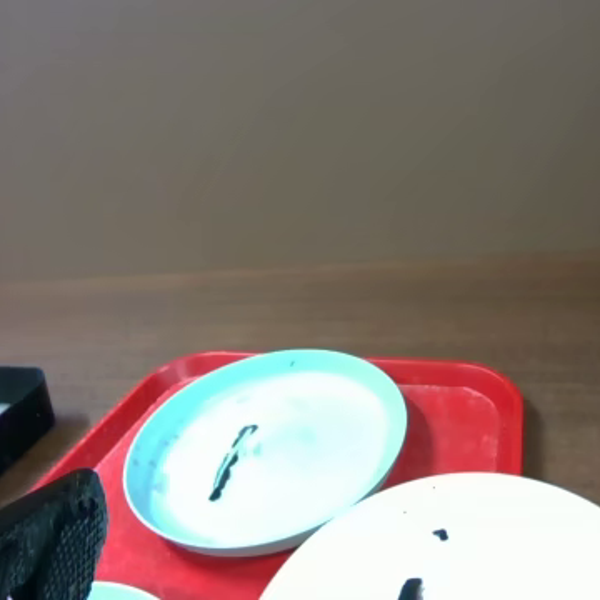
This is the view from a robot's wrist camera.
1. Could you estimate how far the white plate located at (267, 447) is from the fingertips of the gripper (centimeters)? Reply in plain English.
Distance from the fingertips to the white plate located at (267, 447): 29.6 cm.
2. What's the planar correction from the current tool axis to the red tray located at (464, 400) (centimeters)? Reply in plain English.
The alignment correction needed for the red tray located at (464, 400) in the gripper frame is 7.1 cm to the right and 16.2 cm down.
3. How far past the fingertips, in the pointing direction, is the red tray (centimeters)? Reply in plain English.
To be level with the red tray, the gripper must still advance 25.9 cm.
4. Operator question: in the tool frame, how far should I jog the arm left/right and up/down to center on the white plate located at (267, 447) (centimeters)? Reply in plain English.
To center the white plate located at (267, 447) on the tool axis, the gripper moves 6.9 cm to the left and 17.9 cm down.
